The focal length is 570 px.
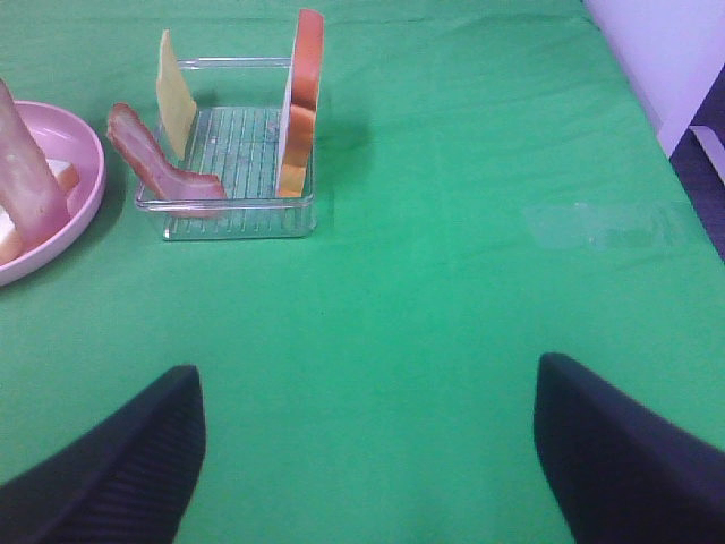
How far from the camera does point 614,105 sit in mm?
583

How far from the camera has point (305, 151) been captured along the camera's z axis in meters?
0.431

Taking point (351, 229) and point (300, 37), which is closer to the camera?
point (300, 37)

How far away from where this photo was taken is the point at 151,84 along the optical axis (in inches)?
23.28

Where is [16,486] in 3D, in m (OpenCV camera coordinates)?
(-0.045, 0.031, 0.074)

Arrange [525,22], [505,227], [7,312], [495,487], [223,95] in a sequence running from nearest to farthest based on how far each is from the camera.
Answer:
[495,487] < [7,312] < [505,227] < [223,95] < [525,22]

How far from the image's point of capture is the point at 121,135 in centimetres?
41.5

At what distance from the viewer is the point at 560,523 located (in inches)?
12.88

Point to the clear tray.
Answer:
[225,221]

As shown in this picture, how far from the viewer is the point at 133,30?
25.81 inches

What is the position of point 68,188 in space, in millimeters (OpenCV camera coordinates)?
(-247, -53, 480)

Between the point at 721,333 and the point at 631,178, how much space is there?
0.164m

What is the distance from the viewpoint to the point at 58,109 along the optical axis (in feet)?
1.675

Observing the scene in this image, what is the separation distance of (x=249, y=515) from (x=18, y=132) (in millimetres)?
302

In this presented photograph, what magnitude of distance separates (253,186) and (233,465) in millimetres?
243

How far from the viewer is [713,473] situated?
0.074 meters

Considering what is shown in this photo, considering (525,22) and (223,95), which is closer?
(223,95)

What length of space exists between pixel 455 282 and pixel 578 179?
16.9cm
